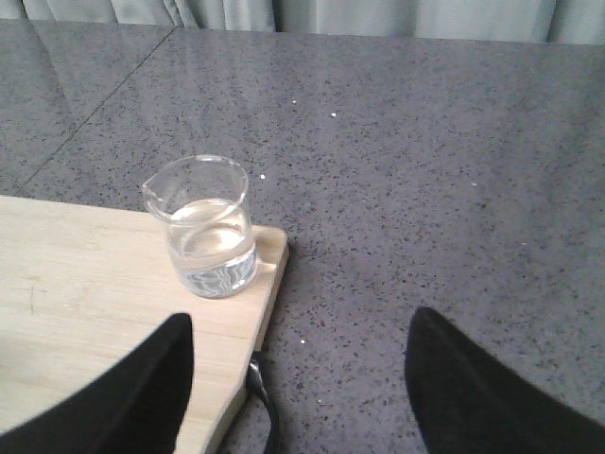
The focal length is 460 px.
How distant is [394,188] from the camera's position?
1.076 feet

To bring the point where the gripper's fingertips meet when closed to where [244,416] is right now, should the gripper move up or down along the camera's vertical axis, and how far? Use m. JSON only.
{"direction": "down", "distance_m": 0.059}

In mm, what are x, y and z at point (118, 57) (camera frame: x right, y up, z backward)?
(-205, 174, -508)

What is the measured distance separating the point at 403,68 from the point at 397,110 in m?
0.080

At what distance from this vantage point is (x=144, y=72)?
479 millimetres

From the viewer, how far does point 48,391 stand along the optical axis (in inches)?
8.21

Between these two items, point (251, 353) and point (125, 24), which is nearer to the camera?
point (251, 353)

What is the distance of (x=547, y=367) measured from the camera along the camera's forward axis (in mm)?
226

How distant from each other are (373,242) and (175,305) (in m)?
0.125

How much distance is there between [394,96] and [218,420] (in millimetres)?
322

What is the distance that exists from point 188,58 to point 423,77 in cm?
24.7

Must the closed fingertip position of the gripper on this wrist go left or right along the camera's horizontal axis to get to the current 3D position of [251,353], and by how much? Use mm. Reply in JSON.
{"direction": "left", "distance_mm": 26}

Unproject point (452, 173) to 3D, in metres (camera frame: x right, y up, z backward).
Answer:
(0.106, 0.031, -0.338)

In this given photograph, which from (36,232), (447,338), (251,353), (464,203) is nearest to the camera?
(447,338)

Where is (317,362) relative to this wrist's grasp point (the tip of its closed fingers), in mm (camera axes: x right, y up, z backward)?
(5, -41, -114)

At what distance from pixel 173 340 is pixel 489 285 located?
0.213 m

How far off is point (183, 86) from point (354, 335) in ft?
1.044

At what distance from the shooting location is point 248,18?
0.534 m

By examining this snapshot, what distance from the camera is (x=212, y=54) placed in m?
0.505

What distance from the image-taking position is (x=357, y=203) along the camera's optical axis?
31.9 centimetres

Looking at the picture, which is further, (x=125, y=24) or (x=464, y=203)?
(x=125, y=24)

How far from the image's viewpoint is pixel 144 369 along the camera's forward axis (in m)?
0.085

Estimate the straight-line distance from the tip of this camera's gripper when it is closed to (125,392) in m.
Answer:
0.050

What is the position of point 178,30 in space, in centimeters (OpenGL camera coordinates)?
(-15.2, 22.1, -55.3)

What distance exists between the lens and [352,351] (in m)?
0.236

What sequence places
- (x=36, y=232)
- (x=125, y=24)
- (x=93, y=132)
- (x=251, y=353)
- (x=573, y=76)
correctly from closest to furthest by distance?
1. (x=251, y=353)
2. (x=36, y=232)
3. (x=93, y=132)
4. (x=573, y=76)
5. (x=125, y=24)

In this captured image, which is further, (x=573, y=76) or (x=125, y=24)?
(x=125, y=24)
